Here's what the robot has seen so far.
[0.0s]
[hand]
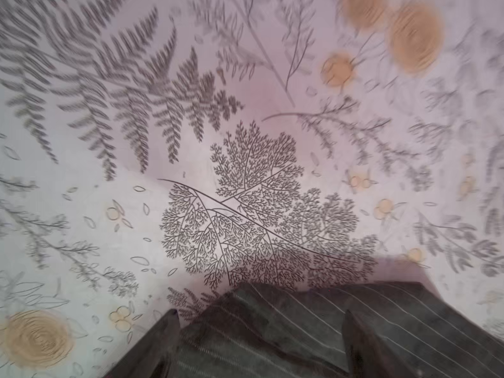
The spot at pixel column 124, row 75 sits 0.126 m from the camera.
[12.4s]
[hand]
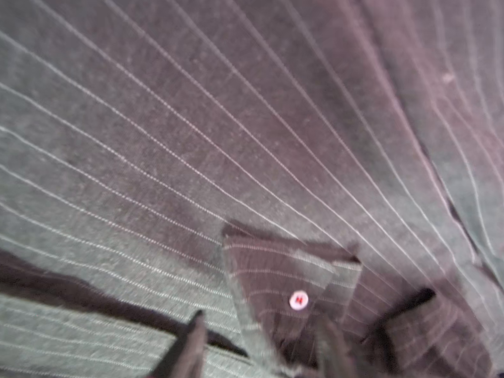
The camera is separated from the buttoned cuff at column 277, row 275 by 0.114 m.
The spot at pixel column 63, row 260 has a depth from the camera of 0.094 m.
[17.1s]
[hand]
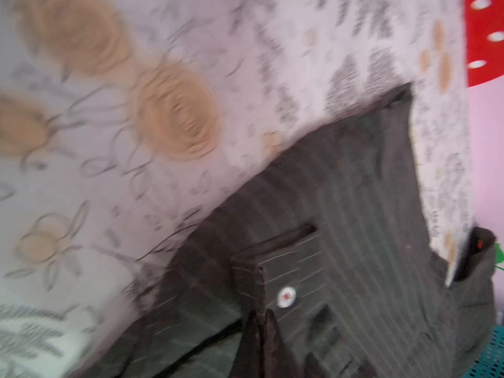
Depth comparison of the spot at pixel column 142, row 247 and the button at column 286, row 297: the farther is the button at column 286, row 297.
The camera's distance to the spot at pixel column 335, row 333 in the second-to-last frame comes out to 0.074 m.
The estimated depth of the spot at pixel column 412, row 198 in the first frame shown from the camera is 0.152 m.
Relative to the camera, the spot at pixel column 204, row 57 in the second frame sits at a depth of 0.076 m.
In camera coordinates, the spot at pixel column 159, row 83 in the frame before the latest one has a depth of 0.076 m.
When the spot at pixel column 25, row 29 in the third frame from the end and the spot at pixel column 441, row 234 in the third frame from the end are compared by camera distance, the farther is the spot at pixel column 441, row 234 in the third frame from the end.
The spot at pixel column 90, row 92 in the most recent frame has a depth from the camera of 0.084 m.
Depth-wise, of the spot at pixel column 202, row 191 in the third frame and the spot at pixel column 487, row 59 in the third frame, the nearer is the spot at pixel column 202, row 191 in the third frame.
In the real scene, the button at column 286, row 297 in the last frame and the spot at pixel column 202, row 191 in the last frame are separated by 0.074 m, point to point.
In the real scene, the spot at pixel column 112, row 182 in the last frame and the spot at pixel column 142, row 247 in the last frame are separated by 0.029 m, point to point.
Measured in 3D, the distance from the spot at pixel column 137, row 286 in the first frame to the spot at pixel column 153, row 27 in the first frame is 0.144 m.
